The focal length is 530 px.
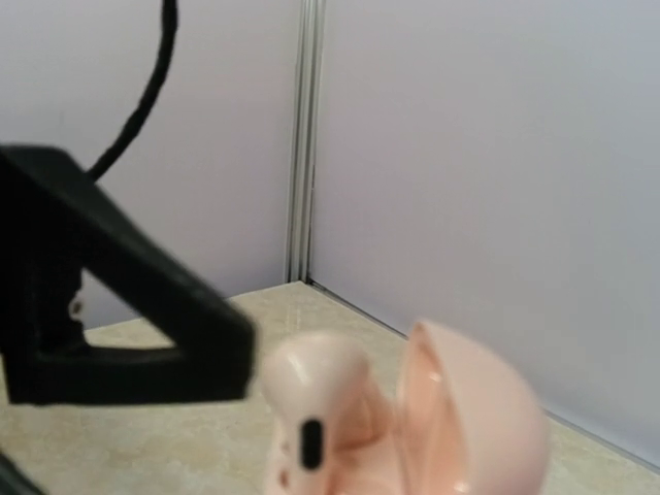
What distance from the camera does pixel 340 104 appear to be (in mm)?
863

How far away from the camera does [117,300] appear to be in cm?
78.7

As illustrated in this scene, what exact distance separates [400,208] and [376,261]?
10.4cm

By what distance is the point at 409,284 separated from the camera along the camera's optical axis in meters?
0.803

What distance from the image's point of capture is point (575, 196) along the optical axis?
57.8 centimetres

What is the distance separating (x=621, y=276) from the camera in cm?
54.7

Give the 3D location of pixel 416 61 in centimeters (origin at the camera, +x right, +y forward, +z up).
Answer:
(13.1, 72.8, 26.8)

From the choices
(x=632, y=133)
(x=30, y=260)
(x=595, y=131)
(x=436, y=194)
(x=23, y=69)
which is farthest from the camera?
(x=436, y=194)

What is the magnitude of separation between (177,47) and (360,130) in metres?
0.312

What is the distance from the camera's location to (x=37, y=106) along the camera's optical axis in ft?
2.067

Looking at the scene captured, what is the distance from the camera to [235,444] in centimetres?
52.1

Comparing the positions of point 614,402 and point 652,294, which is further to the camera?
point 614,402

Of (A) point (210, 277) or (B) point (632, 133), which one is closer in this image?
(B) point (632, 133)

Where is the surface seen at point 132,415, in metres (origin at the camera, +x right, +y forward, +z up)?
(-0.213, 0.548, -0.185)

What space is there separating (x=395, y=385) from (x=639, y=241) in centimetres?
33.7

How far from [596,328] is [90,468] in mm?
573

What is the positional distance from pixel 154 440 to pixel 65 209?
0.477 m

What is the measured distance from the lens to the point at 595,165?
55.3 cm

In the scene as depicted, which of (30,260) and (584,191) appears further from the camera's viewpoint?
(584,191)

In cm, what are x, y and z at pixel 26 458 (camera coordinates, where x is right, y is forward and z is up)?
(-29.6, 45.9, -20.9)

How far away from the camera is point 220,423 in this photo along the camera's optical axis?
551mm

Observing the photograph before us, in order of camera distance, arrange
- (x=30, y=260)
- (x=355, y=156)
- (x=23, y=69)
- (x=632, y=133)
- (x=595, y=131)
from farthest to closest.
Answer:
(x=355, y=156) > (x=23, y=69) > (x=595, y=131) > (x=632, y=133) > (x=30, y=260)

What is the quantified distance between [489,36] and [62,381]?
657 millimetres
